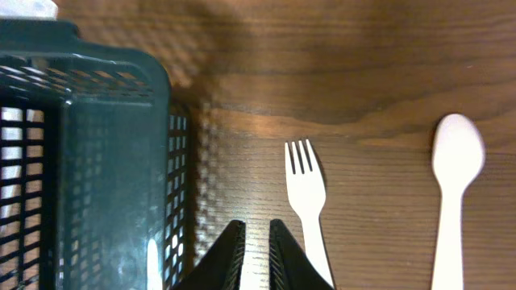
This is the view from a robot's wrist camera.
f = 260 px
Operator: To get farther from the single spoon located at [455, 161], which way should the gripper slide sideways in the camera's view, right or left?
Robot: left
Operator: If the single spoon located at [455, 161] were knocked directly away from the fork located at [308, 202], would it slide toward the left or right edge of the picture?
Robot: right
